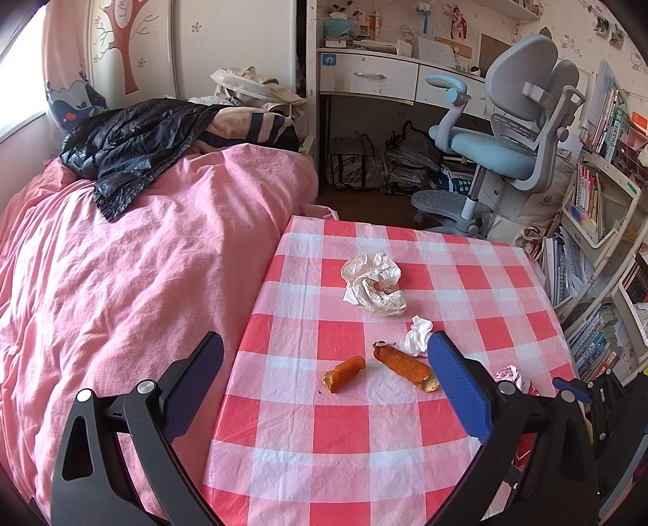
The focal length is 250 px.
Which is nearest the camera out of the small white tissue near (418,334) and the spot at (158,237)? the small white tissue near (418,334)
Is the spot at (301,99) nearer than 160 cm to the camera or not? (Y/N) Y
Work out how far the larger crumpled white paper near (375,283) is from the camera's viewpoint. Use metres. 0.329 m
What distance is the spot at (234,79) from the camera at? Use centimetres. 67.1 cm
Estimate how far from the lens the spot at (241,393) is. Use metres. 0.232 m
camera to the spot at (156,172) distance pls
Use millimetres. 420 mm
